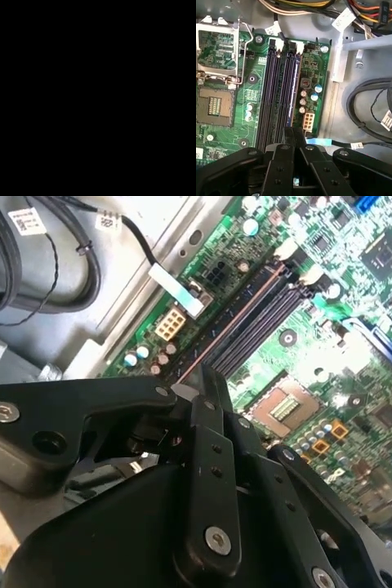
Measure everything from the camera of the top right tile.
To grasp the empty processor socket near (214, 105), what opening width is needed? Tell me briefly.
1.6 inches wide.
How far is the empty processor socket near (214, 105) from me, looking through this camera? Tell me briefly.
Roughly 8.8 inches.
